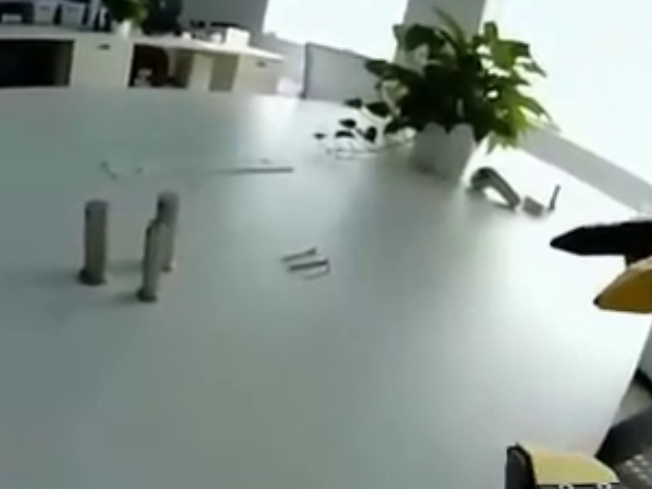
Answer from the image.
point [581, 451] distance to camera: 31.2 cm.
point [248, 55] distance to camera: 305.2 cm.
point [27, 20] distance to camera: 358.5 cm.
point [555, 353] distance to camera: 43.9 cm.
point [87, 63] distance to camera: 240.0 cm.
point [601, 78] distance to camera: 208.4 cm.
